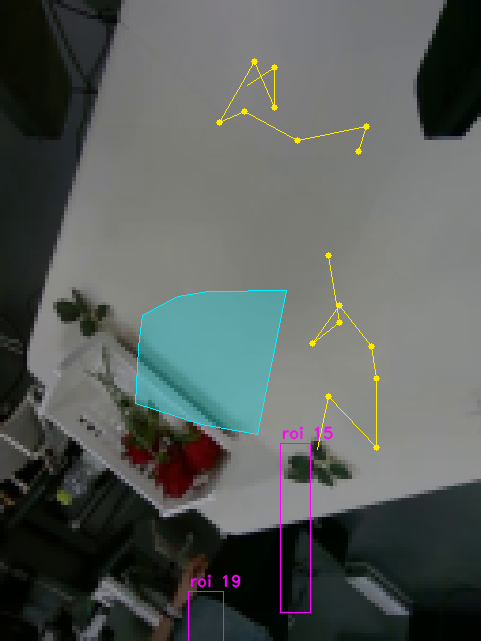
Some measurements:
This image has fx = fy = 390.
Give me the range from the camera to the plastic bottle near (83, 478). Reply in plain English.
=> About 90.4 cm from the camera.
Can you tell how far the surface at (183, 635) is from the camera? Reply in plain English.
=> Maybe 121.2 cm.
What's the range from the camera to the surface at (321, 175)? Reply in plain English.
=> Close to 41.3 cm.
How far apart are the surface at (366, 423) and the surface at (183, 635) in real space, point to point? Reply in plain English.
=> My estimate is 109.7 cm.
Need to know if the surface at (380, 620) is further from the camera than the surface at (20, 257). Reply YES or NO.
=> YES
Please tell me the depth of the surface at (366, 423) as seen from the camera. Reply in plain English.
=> About 59.8 cm.
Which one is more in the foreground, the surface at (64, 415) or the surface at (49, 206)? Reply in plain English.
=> I'd say the surface at (64, 415).
